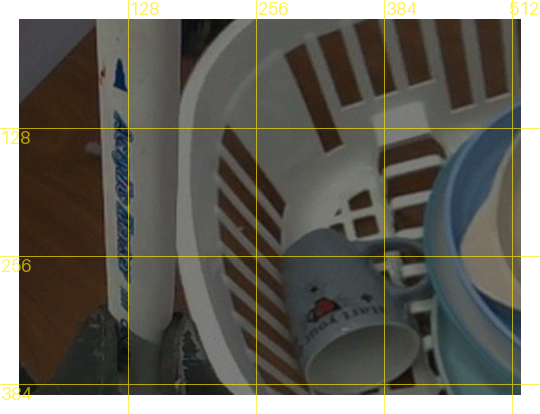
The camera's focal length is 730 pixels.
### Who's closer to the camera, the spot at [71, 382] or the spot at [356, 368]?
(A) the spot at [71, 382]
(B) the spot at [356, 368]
(A) the spot at [71, 382]

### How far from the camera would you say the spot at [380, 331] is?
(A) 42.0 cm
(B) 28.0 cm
(A) 42.0 cm

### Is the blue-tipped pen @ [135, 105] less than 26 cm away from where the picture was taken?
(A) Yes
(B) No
(A) Yes

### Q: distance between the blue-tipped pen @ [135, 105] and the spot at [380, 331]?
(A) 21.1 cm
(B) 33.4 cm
(B) 33.4 cm

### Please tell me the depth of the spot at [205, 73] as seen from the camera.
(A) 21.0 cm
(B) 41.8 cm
(B) 41.8 cm

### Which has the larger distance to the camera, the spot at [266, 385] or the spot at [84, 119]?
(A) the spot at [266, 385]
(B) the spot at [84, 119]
(B) the spot at [84, 119]

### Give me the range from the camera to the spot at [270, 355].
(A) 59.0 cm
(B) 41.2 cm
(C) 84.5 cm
(B) 41.2 cm

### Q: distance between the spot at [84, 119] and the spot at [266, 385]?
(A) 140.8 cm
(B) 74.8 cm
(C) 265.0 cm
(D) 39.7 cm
(D) 39.7 cm

